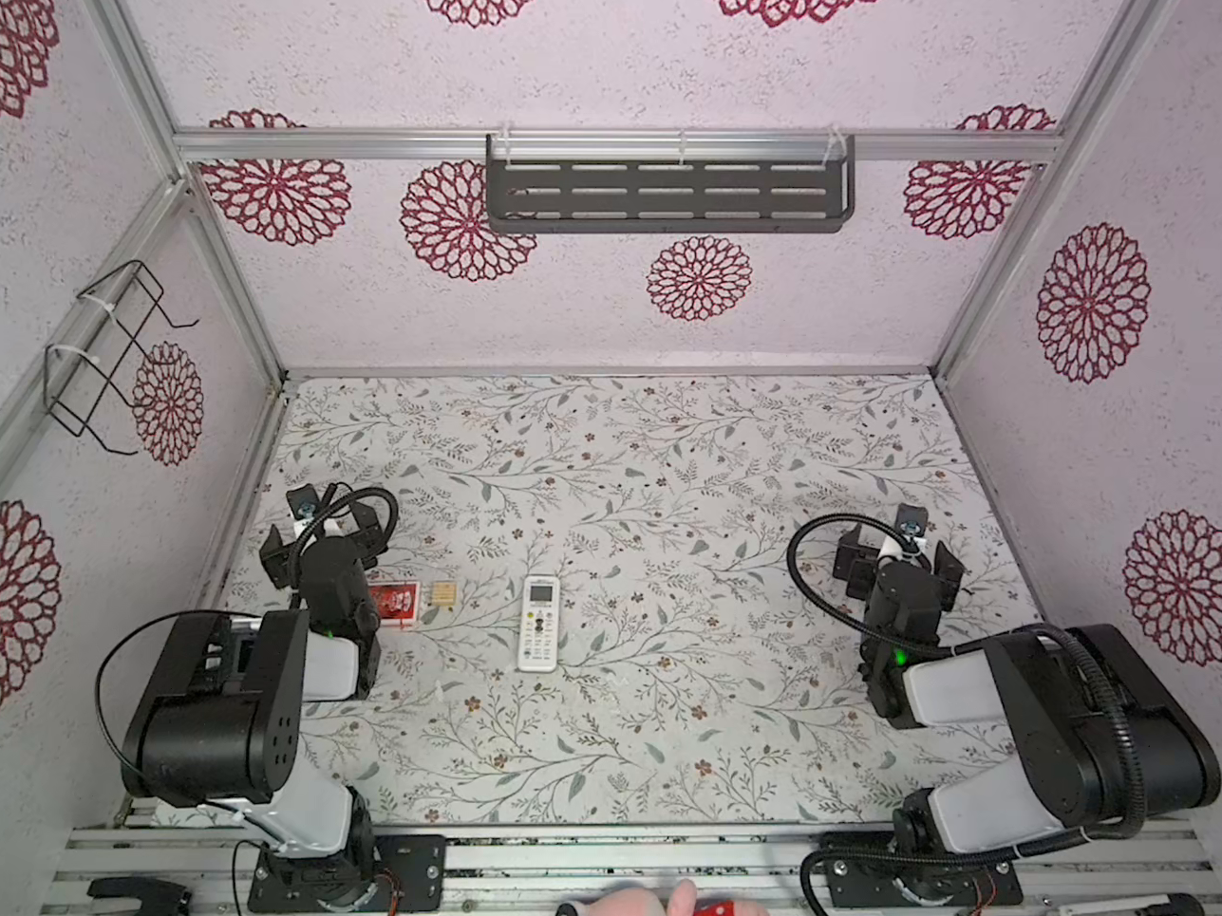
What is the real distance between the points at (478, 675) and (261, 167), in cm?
75.3
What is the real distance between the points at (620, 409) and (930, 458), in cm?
50.2
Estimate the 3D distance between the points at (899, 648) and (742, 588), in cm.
26.9
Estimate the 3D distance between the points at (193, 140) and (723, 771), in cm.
104.1
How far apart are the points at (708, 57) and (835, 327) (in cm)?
52.8
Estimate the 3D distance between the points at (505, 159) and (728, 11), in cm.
32.5
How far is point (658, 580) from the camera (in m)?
0.982
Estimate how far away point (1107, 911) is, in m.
0.723
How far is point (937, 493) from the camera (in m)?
1.079
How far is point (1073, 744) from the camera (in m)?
0.456
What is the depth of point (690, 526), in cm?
104.0
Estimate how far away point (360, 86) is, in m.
0.901
